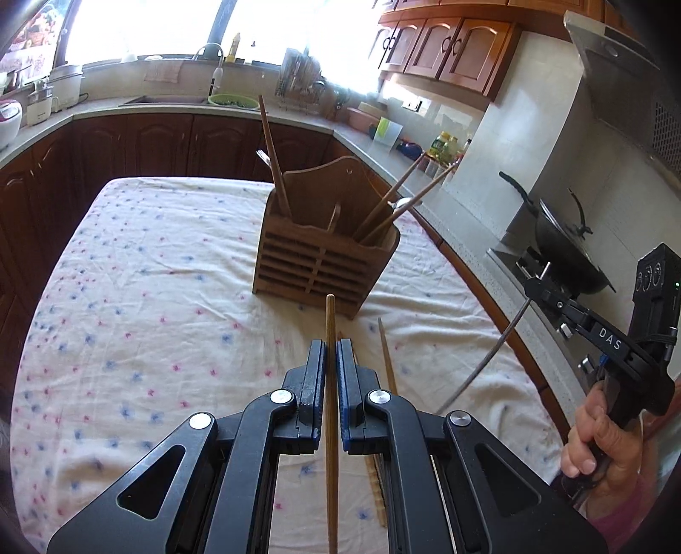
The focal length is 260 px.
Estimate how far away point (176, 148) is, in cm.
99.6
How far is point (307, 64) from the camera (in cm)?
116.2
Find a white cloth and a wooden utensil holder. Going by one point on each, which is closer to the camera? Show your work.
White cloth: pixel (150, 330), depth ≈ 23.3 cm
Wooden utensil holder: pixel (303, 264), depth ≈ 29.6 cm
Compare the depths: 23.3 < 29.6
Closer: white cloth
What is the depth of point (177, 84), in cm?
107.9
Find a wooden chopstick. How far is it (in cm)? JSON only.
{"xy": [379, 204], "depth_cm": 30.3}
